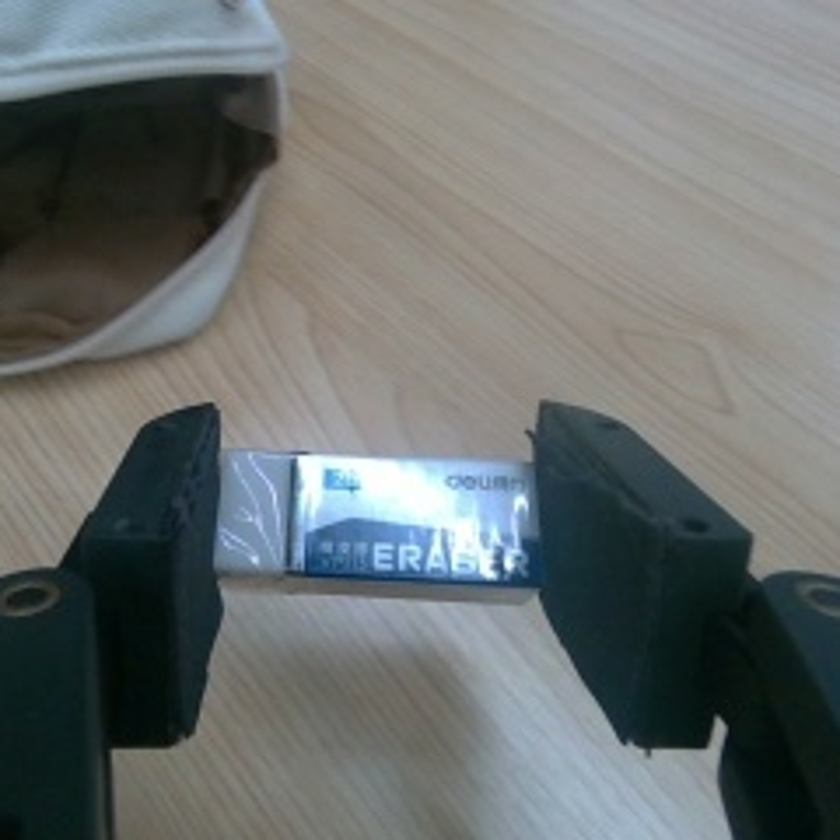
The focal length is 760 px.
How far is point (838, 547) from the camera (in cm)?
15.4
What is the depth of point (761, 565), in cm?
15.2
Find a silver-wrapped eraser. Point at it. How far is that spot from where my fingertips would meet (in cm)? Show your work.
Where the fingertips would meet: at (370, 463), depth ~ 11.2 cm
Silver-wrapped eraser: at (341, 526), depth ~ 8.9 cm
Ahead = object depth - fingertip depth = 8.9 - 11.2 = -2.3 cm
Right of the fingertips ~ -0.5 cm
Down from the fingertips ~ 0.6 cm
Straight-line distance = sqrt(ahead**2 + right**2 + down**2) = sqrt((-2.3)**2 + (-0.5)**2 + 0.6**2) = 2.4 cm
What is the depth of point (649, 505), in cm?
7.0
